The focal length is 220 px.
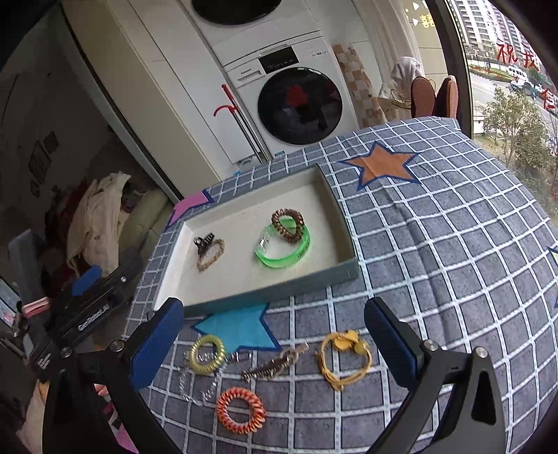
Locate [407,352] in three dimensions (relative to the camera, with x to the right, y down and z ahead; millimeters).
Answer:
(51, 43, 61)

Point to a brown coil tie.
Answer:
[288, 220]

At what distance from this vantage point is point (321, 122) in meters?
1.114

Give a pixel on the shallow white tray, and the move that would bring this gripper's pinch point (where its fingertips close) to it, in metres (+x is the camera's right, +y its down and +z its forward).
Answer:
[344,224], offset (0.081, -0.053, 0.109)

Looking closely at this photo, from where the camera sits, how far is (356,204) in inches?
11.26

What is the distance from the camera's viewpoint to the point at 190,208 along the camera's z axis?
522 millimetres

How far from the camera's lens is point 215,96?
1023 millimetres

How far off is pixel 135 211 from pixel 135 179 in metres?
0.277

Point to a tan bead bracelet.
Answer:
(212, 258)

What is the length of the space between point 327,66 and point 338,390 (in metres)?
1.320

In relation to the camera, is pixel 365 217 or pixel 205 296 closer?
pixel 365 217

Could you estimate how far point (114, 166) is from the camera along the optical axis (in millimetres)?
1141

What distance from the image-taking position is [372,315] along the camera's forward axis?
0.301 feet

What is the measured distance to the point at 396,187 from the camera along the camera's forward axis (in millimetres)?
273

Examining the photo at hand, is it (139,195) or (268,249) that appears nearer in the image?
(268,249)

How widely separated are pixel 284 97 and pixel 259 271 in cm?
111.0

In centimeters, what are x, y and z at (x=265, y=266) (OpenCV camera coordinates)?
(-1.0, 3.7, 27.9)

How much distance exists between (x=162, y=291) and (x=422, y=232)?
1.228ft

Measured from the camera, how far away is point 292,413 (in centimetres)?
14.7

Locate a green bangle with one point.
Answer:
(284, 248)
